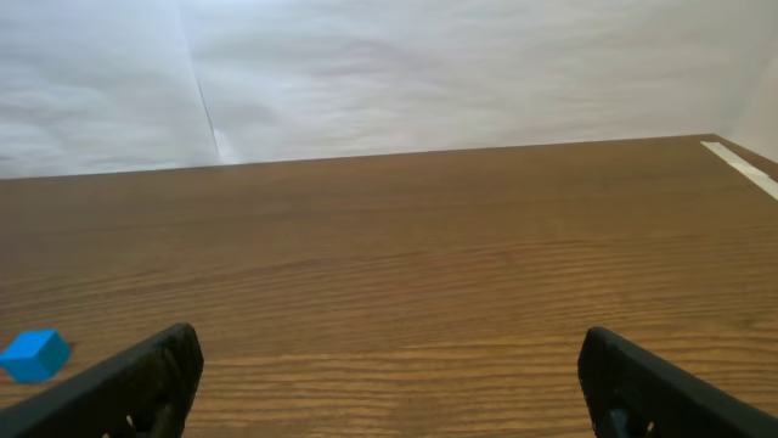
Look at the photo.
(1) left/right distance from the fingertips to the blue cube at pixel x=37, y=354
A rough figure will do.
Solution: 0.26 metres left to line up with the blue cube at pixel x=37, y=354.
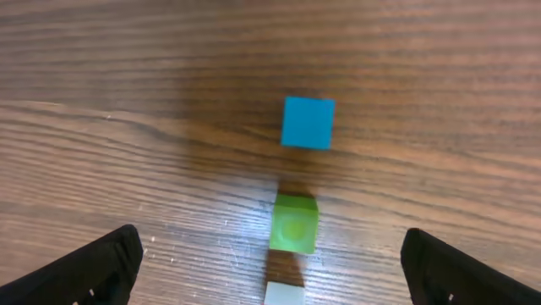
(2) left/right distance from the fingertips to the blue cube at pixel x=308, y=113
A rough figure will do.
Solution: 0.02 metres right to line up with the blue cube at pixel x=308, y=113.
